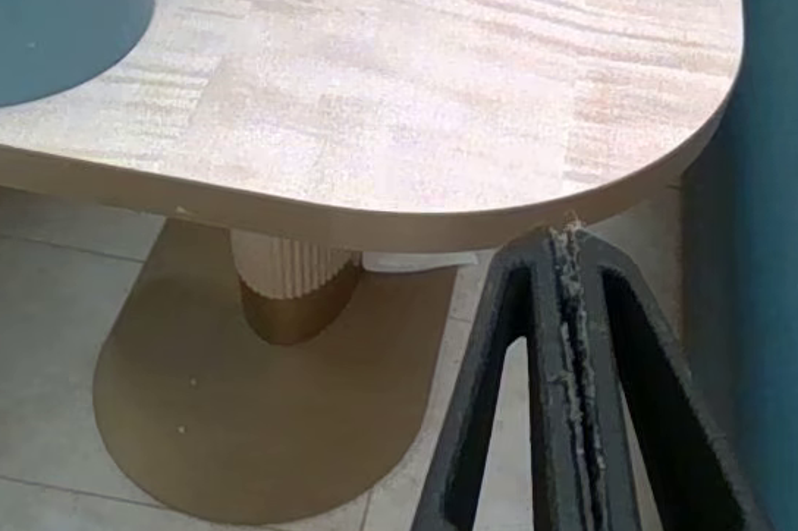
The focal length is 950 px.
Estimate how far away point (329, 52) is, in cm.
35.2
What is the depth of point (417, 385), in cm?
114.3
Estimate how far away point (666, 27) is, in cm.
37.2
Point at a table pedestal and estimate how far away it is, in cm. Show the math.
Position in the image: (255, 429)
Endpoints: (100, 354), (422, 410)
Size in pixels = √((422 - 100)² + (410 - 354)²) = 327 px
Real size ≈ 39.3 cm
Depth = focal length × real size / size in pixels = 950 × 39.3 / 327 = 114.2 cm
